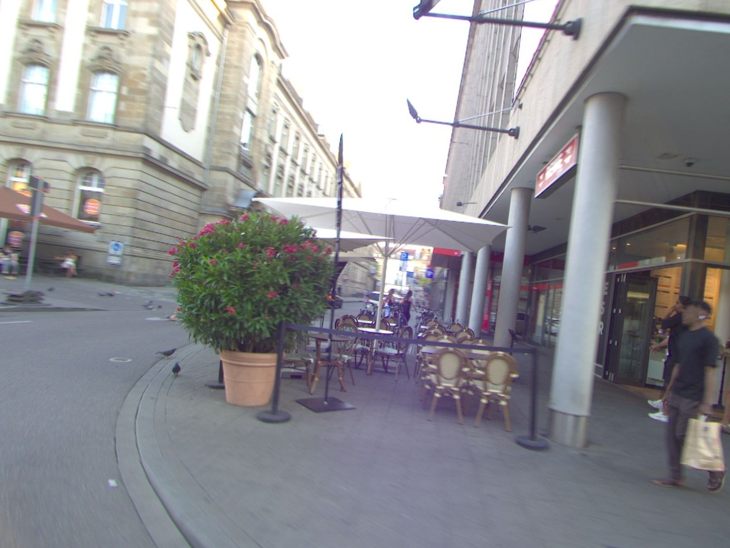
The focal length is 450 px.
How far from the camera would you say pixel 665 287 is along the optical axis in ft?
42.2

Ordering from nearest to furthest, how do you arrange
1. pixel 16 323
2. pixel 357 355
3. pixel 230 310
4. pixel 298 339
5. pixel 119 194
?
pixel 230 310 < pixel 298 339 < pixel 357 355 < pixel 16 323 < pixel 119 194

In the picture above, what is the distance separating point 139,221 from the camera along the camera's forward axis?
24025 millimetres

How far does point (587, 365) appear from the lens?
4743 millimetres

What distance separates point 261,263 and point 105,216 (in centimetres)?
2271

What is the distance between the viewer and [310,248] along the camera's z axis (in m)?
4.86

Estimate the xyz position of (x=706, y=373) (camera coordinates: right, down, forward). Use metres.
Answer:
(3.08, 0.86, 3.84)

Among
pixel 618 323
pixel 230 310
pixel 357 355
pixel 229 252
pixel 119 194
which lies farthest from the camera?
pixel 119 194

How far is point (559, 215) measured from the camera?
11.2 metres

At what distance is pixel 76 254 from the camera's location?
23.6 metres

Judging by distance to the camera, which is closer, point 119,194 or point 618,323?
point 618,323

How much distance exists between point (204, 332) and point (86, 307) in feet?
32.6

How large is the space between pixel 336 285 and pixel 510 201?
661 cm

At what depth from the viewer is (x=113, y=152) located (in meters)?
23.6

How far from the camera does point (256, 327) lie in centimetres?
476

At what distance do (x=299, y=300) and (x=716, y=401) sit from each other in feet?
13.2

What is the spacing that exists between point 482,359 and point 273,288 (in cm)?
266

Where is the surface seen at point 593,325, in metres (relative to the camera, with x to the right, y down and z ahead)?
(2.51, 0.54, 4.78)

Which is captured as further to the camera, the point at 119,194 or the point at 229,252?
the point at 119,194

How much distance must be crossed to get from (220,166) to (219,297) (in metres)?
27.3

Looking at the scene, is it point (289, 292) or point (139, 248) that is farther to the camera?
point (139, 248)

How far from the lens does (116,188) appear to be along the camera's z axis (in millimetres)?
23787

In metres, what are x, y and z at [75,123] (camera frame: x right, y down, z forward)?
(-14.70, -7.35, 24.17)
